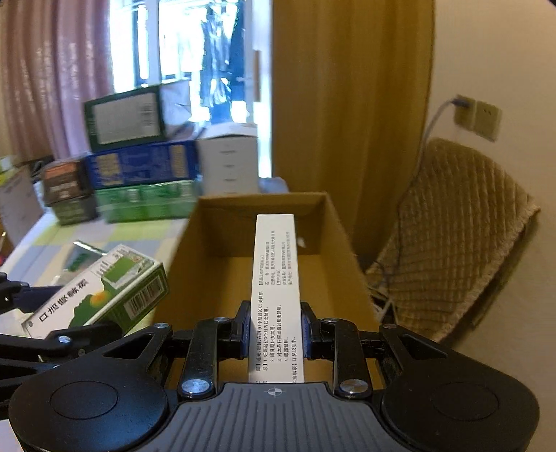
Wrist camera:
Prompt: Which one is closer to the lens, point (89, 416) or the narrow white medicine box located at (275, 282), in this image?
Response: point (89, 416)

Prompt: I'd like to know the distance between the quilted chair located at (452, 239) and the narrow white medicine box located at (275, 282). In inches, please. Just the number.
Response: 24.7

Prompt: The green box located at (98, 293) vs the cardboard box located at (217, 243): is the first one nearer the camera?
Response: yes

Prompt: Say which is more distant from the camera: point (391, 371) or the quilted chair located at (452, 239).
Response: quilted chair located at (452, 239)

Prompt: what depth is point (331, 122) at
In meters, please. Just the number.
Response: 0.712

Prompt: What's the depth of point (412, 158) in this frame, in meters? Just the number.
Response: 0.802

